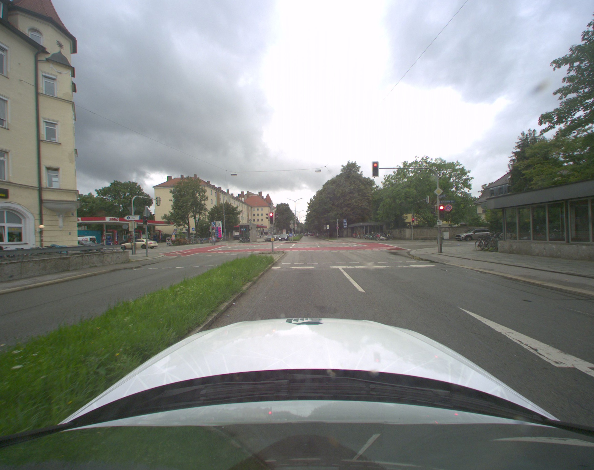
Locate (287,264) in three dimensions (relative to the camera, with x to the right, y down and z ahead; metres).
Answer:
(-0.69, 1.48, 10.89)

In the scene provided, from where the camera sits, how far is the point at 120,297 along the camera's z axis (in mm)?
5817

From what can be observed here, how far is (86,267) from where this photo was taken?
11.4 meters

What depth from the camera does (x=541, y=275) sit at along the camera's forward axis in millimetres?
6951

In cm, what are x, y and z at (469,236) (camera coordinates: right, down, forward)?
(2116, 40, 2791)

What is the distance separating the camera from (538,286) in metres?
5.94

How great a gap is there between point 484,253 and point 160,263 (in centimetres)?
1900

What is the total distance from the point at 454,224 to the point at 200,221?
2289 inches

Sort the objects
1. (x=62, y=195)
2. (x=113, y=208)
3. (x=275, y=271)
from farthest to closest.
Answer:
(x=113, y=208), (x=62, y=195), (x=275, y=271)

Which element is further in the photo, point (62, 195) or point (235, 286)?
point (62, 195)

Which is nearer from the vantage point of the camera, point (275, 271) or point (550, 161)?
point (275, 271)

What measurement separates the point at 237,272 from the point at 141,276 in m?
5.42

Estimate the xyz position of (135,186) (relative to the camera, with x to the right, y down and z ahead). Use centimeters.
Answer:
(-5036, -1428, 6770)

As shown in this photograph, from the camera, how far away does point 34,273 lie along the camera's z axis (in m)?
9.20

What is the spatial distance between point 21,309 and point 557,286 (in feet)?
43.2

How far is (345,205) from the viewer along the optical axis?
56.6 meters

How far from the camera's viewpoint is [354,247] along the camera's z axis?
854 inches

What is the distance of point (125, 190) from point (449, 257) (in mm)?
79828

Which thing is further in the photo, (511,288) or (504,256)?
(504,256)

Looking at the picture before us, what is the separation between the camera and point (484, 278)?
22.9ft

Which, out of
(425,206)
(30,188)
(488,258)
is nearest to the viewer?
(488,258)

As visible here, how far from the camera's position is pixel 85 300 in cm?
570

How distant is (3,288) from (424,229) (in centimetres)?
3898
